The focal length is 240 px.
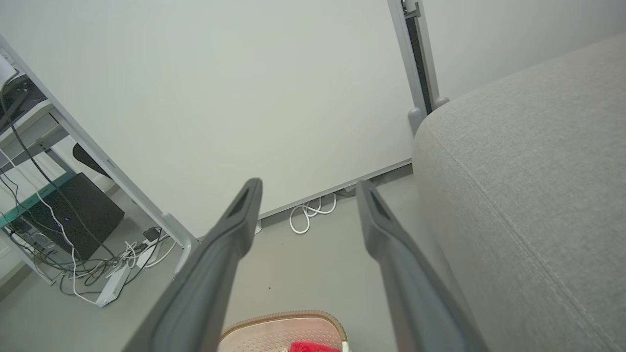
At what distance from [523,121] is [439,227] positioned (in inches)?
7.53

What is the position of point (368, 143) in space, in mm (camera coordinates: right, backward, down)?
(183, -764, -102)

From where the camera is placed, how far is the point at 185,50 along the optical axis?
2.031ft

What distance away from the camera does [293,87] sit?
67.3cm

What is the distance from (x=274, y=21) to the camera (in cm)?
58.7

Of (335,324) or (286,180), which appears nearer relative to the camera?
(335,324)

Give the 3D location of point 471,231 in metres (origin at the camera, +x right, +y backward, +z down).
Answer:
(0.186, -0.273, 0.065)

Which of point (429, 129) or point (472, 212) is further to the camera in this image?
point (429, 129)

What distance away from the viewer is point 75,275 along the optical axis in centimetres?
142.3

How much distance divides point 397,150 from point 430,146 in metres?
0.390

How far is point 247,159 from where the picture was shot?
2.603ft

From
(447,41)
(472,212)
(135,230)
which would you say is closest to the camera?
(472,212)

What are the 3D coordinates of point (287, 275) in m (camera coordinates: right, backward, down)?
(-0.072, -0.736, 0.309)

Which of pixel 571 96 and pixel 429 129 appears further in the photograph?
pixel 429 129

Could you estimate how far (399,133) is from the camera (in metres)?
0.748

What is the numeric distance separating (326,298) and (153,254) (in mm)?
1029

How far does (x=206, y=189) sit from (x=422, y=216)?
725 millimetres

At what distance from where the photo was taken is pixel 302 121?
0.727 meters

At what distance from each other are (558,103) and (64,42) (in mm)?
1051

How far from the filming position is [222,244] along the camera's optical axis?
0.236 feet

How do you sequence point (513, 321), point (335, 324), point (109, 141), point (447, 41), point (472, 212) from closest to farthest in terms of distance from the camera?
point (513, 321) → point (472, 212) → point (335, 324) → point (447, 41) → point (109, 141)

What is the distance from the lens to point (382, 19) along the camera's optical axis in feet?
1.918

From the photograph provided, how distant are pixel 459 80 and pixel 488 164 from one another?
1.653 feet
